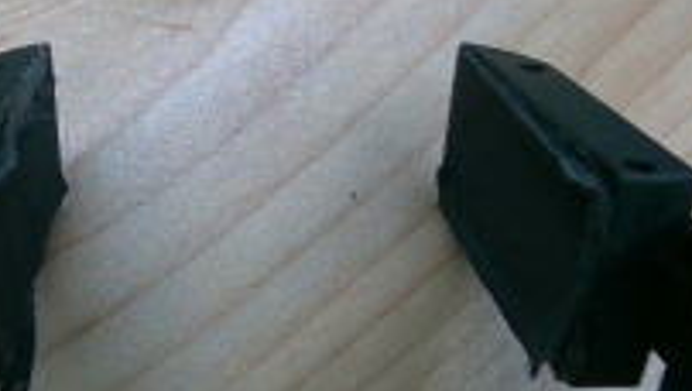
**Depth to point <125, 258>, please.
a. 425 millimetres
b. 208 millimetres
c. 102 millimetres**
c

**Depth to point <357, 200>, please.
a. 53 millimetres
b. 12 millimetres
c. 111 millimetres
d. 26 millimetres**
c

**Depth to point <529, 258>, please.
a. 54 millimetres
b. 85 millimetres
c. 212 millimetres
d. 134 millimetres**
b

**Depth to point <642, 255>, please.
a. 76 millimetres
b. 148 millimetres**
a

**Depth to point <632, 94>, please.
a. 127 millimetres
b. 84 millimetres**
a

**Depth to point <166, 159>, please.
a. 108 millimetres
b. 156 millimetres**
a

